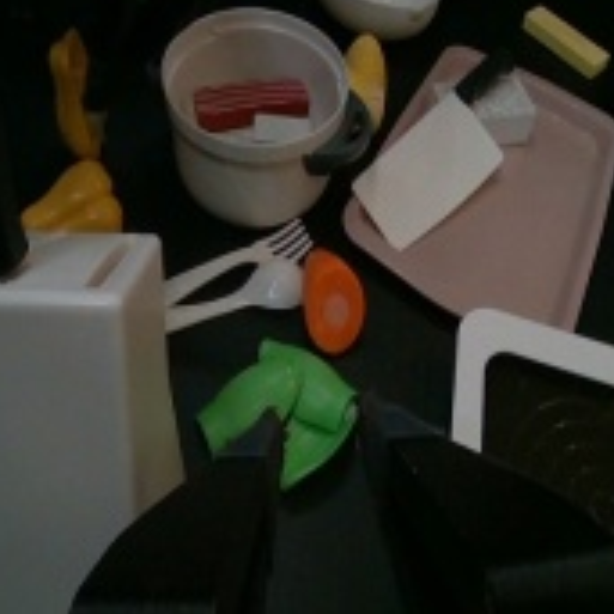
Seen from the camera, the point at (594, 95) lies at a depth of 16.7 in.
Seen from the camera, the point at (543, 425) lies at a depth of 9.6 in.
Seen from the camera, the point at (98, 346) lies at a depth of 5.3 in.
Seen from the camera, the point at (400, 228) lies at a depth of 12.9 in.
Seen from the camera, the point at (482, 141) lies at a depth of 14.0 in.
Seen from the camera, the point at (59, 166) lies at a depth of 13.4 in.
